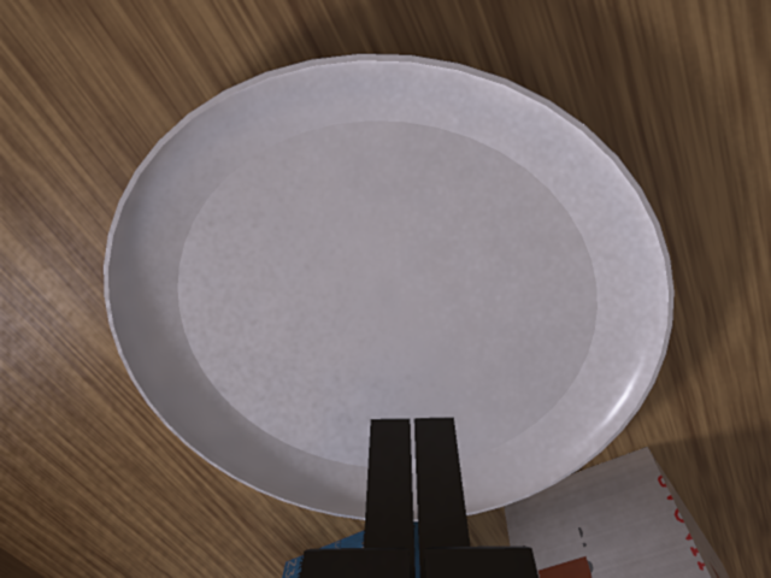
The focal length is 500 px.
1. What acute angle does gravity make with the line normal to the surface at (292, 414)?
~0 degrees
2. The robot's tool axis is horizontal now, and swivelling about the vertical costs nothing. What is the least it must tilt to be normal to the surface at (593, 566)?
~0 degrees
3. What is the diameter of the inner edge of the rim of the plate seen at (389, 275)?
~0.238m
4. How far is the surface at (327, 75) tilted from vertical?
~47 degrees
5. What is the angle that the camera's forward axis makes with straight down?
~32 degrees
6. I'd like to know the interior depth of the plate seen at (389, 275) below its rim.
~0.017m
